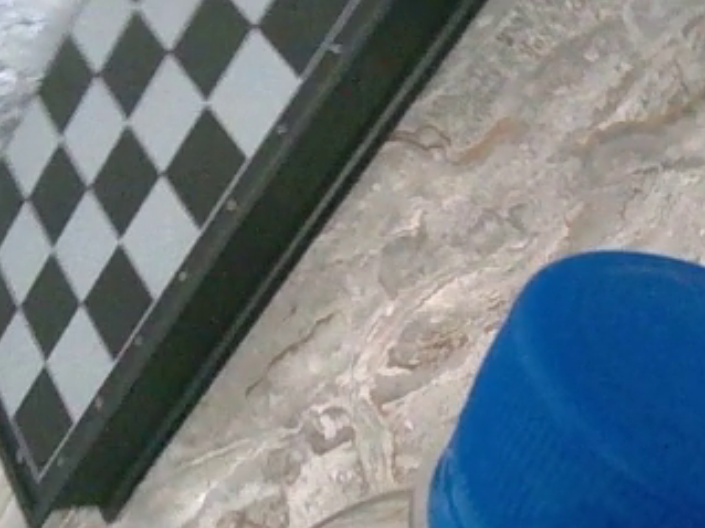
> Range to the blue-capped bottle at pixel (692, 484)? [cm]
4.5 centimetres
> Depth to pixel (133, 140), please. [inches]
16.6 inches
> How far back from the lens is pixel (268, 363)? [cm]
40.3 centimetres
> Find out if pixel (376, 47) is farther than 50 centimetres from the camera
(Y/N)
N
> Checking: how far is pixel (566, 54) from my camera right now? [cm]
31.7 centimetres
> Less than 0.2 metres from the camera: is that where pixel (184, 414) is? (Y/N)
N
